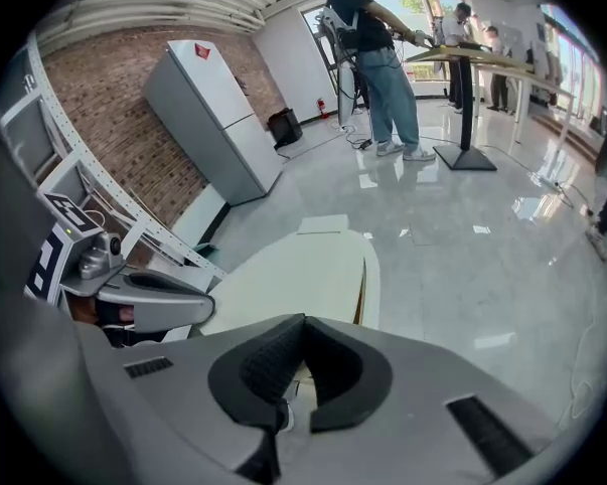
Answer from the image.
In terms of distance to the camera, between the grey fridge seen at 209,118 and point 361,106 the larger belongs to point 361,106.
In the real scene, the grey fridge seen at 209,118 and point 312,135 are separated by 182 cm, point to point.
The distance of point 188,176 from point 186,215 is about 38 cm.
